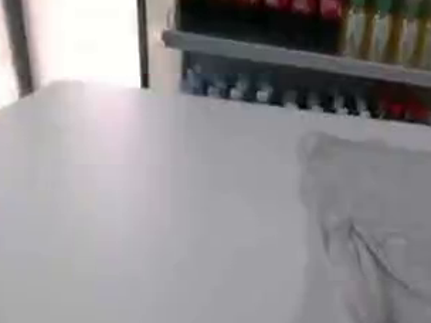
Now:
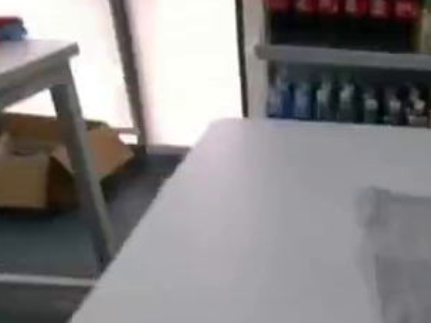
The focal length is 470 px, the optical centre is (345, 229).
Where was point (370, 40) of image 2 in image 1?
[292, 37]
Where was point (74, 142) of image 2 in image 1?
out of view
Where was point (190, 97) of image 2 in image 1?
hidden
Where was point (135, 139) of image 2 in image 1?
hidden
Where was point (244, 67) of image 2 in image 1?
[146, 57]
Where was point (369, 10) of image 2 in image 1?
[290, 3]
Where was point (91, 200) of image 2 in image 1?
out of view
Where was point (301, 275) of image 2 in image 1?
[102, 273]
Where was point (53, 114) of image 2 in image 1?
out of view
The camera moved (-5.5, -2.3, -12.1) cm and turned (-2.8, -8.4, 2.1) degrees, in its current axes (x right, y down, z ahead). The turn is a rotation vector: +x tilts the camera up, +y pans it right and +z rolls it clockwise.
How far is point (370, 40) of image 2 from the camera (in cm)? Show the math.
Match in image 1: (292, 37)
Lens distortion: small
Corrected for the turn = (292, 37) rotated by (2.8, 8.4, -2.1) degrees = (353, 12)
Disparity in y = 12 − 40 = -28 px
Pixels from centre = 12 − 229 = -217 px
Depth = (focal length × move down − pixels from centre × move ahead) ÷ disparity = (470 × (-2.3) − (-217) × (-12.1)) ÷ (-28) = (-1081 − 2625.7) ÷ (-28) = -3706.7 ÷ (-28) = 132.4 cm
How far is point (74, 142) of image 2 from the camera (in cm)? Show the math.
Match in image 1: out of view, so can't triangulate
Estimated depth ≈ 107.8 cm
